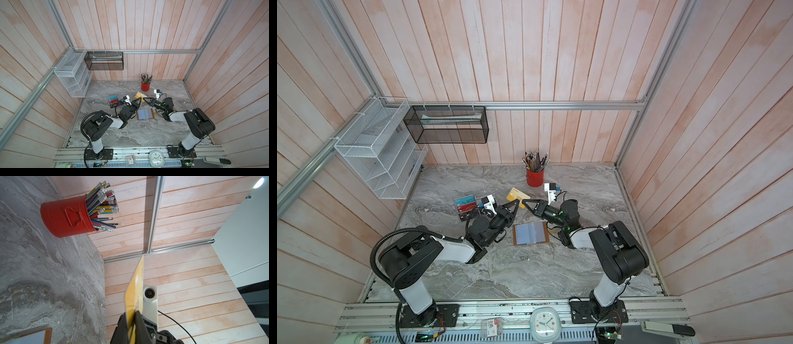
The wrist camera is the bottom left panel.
how far left-right is the pencil bucket located at 62,219 relative to the hand
[A] 17.5 cm to the right [B] 17.5 cm to the left

[B] 17.5 cm to the left

Would the pencil bucket located at 62,219 remain out ahead of the end effector after it moves 49 cm forward?
[A] Yes [B] No

[B] No

Given the wrist camera frame, should the end effector be moved up or down to point directly at the pencil bucket located at 62,219?
[A] up [B] down

[A] up

